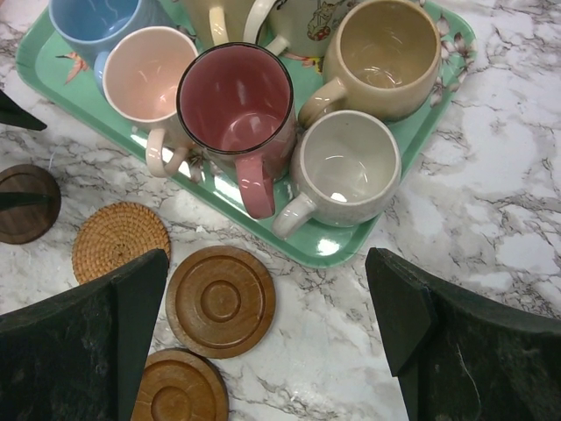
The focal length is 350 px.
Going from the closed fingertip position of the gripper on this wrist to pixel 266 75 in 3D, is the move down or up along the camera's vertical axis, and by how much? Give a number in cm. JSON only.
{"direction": "up", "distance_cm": 12.5}

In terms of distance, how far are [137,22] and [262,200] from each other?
20.9 cm

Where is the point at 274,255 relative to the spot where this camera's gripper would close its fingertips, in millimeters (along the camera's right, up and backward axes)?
(-1, -26, -203)

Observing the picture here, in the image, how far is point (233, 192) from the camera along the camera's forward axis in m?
0.362

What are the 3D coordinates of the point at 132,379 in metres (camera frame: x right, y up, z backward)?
(-0.049, -0.055, -0.112)

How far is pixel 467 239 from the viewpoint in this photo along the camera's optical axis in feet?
1.115

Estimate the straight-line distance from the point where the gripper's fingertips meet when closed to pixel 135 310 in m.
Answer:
0.056

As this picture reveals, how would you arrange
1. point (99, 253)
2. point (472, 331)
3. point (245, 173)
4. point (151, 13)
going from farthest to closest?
point (99, 253), point (151, 13), point (245, 173), point (472, 331)

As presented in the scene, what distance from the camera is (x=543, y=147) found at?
348mm

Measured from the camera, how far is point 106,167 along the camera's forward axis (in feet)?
1.253

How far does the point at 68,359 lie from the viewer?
0.258 feet

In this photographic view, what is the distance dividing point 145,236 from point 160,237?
0.055ft

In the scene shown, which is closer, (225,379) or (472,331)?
(472,331)

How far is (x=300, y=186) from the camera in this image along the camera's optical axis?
280mm

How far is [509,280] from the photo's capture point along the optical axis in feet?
1.085

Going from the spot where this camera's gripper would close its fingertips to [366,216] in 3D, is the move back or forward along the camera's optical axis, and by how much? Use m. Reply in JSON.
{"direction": "forward", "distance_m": 0.136}

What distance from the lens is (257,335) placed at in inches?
13.07

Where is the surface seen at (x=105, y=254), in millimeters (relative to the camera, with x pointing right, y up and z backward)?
(-186, -45, -361)

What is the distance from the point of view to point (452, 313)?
79mm

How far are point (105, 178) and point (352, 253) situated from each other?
0.914ft

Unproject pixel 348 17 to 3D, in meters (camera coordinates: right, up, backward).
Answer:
(0.055, 0.161, -0.284)

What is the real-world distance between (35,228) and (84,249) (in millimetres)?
61

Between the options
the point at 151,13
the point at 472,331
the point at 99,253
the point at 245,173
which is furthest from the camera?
the point at 99,253

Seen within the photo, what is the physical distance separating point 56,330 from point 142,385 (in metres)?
0.309

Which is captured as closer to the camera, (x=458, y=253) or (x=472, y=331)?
(x=472, y=331)

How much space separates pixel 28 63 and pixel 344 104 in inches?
14.70

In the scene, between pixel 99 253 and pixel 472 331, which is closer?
pixel 472 331
